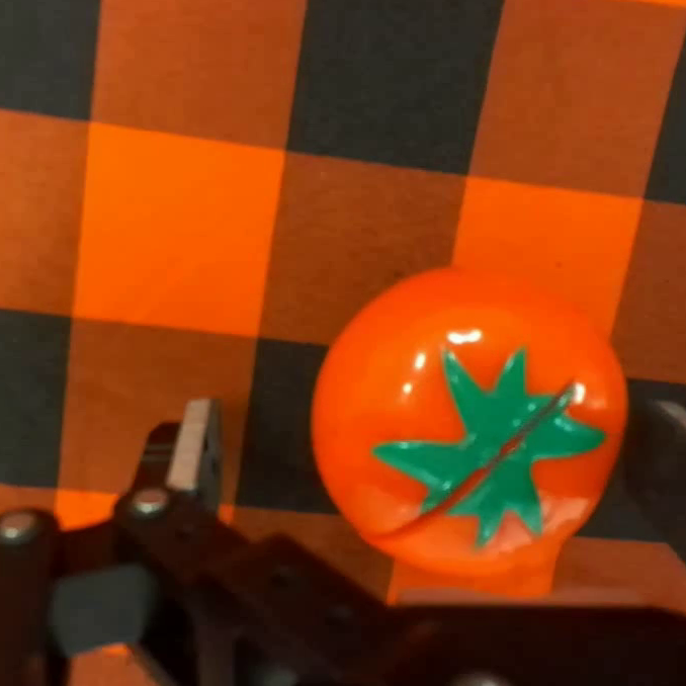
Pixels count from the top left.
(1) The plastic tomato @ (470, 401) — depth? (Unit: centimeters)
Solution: The camera sees the plastic tomato @ (470, 401) at a depth of 12.9 cm.
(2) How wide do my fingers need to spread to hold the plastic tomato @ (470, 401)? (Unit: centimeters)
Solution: To grasp the plastic tomato @ (470, 401), the gripper must open about 5.7 cm.
